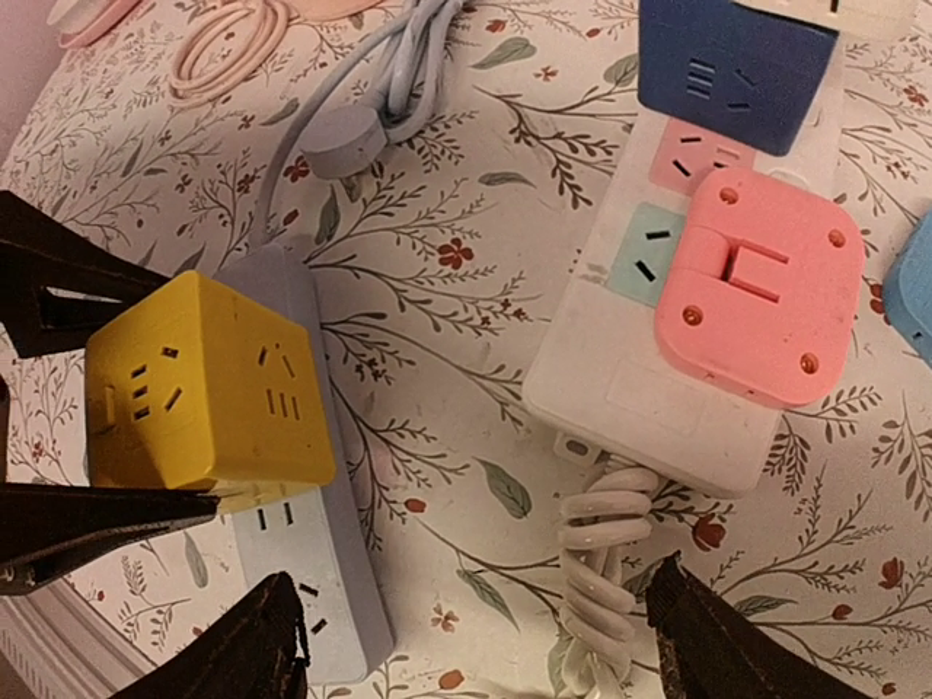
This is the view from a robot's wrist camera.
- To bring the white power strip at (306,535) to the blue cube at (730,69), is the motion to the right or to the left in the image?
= right
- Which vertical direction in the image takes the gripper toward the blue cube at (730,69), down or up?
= up
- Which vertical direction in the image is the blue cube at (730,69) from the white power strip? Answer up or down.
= up
